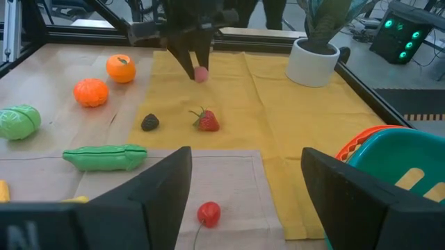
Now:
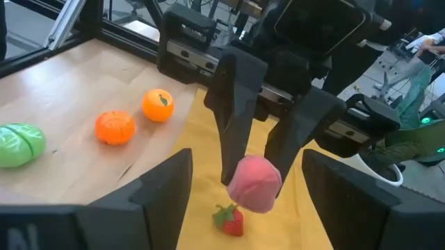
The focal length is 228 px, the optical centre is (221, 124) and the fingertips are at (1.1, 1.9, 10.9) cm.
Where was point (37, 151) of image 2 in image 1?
[36, 121]
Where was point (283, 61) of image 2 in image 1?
out of view
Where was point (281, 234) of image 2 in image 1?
[250, 119]
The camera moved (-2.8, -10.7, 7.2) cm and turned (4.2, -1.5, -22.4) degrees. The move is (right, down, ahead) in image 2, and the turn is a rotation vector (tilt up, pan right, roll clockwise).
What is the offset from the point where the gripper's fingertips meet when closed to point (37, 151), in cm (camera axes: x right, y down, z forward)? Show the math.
Same point in image 1: (36, 121)
Lens distortion: small
Without the rotation = (36, 121) rotated by (-4.2, 1.5, 22.4) degrees = (59, 70)
Shift in y = 70 - 151 = -81 px
Pixels from centre = 70 - 124 = -54 px
Depth = (focal length * move down - pixels from centre * move ahead) / shift = (228 * (-10.7) - (-54) * 7.2) / (-81) = (-2439.6 - (-388.8)) / (-81) = -2050.8 / (-81) = 25.3 cm
Right of the camera: about -20.7 cm
Down from the camera: about 3.0 cm
Offset = (right, down, depth) - fingertips = (-20.7, 3.0, 25.3) - (1.1, 1.9, 10.9) = (-21.8, 1.1, 14.4) cm
Is that point where the fingertips would close? no
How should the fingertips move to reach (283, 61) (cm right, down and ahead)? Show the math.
Same point in image 1: out of view, so can't triangulate
Depth by eye: about 16.2 cm
Right of the camera = (x - centre x) * depth / focal length = (283 - 221) * 16.2 / 228 = 4.4 cm
Down from the camera = (y - centre y) * depth / focal length = (61 - 124) * 16.2 / 228 = -4.5 cm
Offset = (right, down, depth) - fingertips = (4.4, -4.5, 16.2) - (1.1, 1.9, 10.9) = (3.3, -6.4, 5.3) cm
Is that point where the fingertips would close? no
